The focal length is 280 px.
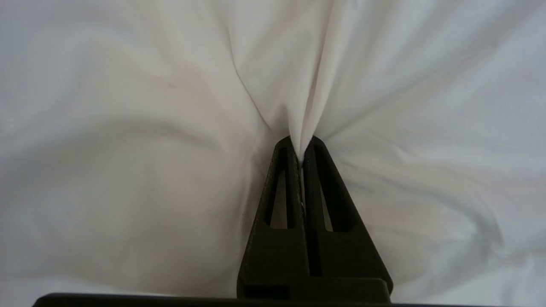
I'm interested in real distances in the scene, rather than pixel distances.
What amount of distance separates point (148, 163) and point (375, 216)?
0.405 feet

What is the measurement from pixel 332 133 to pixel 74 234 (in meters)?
0.147

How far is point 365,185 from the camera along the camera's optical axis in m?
0.144

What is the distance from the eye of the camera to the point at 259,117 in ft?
0.469

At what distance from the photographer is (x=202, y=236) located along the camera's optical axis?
0.149 metres

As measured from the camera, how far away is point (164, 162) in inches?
5.78

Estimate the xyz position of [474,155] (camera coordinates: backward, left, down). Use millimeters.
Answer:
(-142, -102, -1)

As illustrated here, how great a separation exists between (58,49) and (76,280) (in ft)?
0.396

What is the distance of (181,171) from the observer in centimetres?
14.7

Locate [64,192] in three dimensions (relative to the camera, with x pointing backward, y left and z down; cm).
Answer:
(-14.7, 11.2, 1.9)

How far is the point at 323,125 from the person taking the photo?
0.461ft

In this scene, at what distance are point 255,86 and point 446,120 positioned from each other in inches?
3.81

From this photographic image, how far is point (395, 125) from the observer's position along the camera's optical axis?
0.139 metres

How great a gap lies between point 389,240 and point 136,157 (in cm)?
14.0

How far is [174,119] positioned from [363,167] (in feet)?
0.325

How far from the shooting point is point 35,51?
0.136 metres

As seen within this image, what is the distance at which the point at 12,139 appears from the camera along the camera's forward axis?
0.459ft

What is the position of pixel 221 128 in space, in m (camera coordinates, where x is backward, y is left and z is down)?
(-0.142, 0.027, -0.015)
